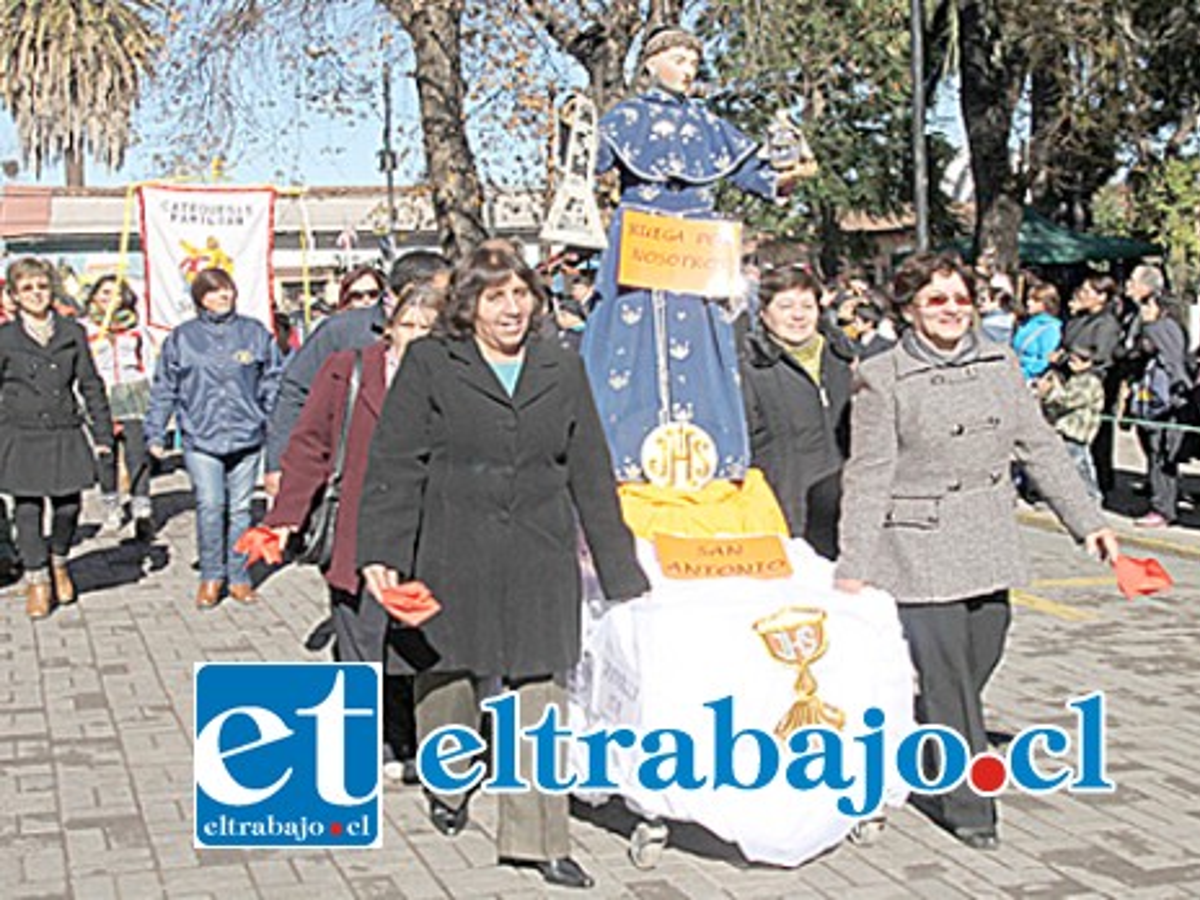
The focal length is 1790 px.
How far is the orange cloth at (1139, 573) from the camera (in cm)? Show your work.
Edges: (1115, 578), (1171, 578)
True span ~ 18.3 cm
Apparent span = 1171 - 1115 = 56 px
Depth = focal length * true span / apparent span = 1790 * 18.3 / 56 = 584.9 cm
